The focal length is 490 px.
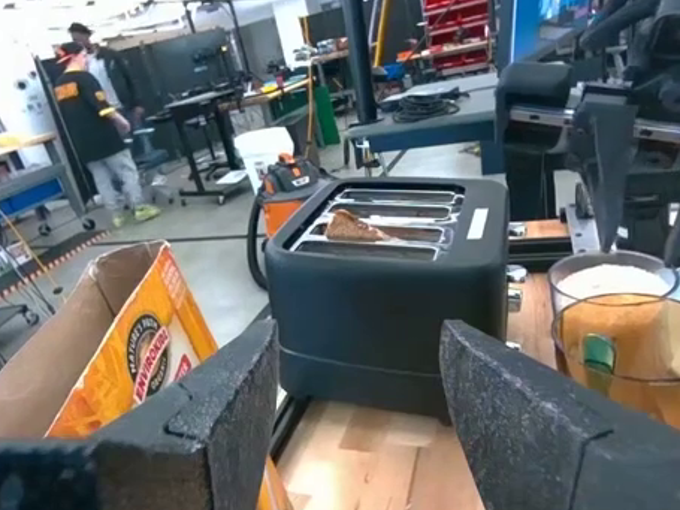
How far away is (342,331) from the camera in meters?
0.439

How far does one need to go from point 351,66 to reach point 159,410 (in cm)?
117.8

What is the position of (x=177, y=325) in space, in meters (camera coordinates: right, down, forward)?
(-0.087, 0.037, 0.253)

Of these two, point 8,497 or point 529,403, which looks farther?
point 529,403

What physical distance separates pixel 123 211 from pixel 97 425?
15.910 feet

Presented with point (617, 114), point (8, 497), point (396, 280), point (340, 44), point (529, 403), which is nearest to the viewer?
point (8, 497)

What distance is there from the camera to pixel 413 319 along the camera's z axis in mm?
412

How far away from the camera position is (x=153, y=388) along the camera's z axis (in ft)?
0.684

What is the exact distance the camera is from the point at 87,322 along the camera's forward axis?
256 mm

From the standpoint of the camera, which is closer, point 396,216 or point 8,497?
point 8,497

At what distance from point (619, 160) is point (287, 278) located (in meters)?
0.273

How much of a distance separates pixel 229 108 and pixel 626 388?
458.3 centimetres

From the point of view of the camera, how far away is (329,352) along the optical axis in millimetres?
454

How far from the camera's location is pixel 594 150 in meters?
0.285

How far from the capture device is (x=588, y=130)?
27.8cm

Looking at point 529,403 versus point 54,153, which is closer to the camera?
point 529,403

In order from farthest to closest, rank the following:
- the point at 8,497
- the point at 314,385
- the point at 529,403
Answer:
the point at 314,385
the point at 529,403
the point at 8,497

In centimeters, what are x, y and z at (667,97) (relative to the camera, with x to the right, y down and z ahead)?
(17.6, -8.4, 26.7)

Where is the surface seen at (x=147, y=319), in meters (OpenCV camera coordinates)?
(-0.091, 0.030, 0.223)

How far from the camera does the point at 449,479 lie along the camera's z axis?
0.407 metres

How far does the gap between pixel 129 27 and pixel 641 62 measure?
5.919 meters

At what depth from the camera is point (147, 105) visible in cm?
457.6

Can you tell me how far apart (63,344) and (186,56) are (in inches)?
186.53
